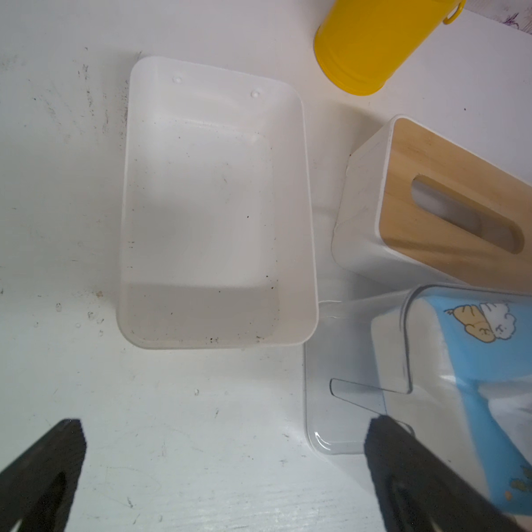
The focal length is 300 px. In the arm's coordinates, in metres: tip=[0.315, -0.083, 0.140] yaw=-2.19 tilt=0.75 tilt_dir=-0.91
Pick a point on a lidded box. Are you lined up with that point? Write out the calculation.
Lidded box: at (359, 221)
Going straight down, the gripper lands at: (181, 380)
Error right in the picture ≈ 0.136 m
Error up in the picture ≈ 0.114 m
Picture right, in the arm's axes = (cos(yaw), sin(yaw)) = (cos(-2.19), sin(-2.19)) = (-0.580, -0.814)
Picture up, in the arm's axes = (-sin(yaw), cos(yaw)) = (0.814, -0.580)
Move = error right × picture right + error up × picture up = 0.136 × (-0.580, -0.814) + 0.114 × (0.814, -0.580) = (0.014, -0.177) m
Goal = tip + move = (0.315, -0.083) + (0.014, -0.177) = (0.329, -0.260) m
Distance to move = √(0.014² + (-0.177)²) = 0.178 m
Lined up (within 0.02 m)? 0.178 ≥ 0.02, so no
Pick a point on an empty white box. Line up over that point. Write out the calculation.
Empty white box: at (304, 207)
Going straight down, the gripper lands at: (181, 380)
Error right in the picture ≈ 0.078 m
Error up in the picture ≈ 0.113 m
Picture right, in the arm's axes = (cos(yaw), sin(yaw)) = (cos(-2.19), sin(-2.19)) = (-0.580, -0.814)
Picture up, in the arm's axes = (-sin(yaw), cos(yaw)) = (0.814, -0.580)
Move = error right × picture right + error up × picture up = 0.078 × (-0.580, -0.814) + 0.113 × (0.814, -0.580) = (0.047, -0.129) m
Goal = tip + move = (0.315, -0.083) + (0.047, -0.129) = (0.362, -0.212) m
Distance to move = √(0.047² + (-0.129)²) = 0.137 m
Lined up before moving (within 0.02 m)? 0.137 ≥ 0.02, so no
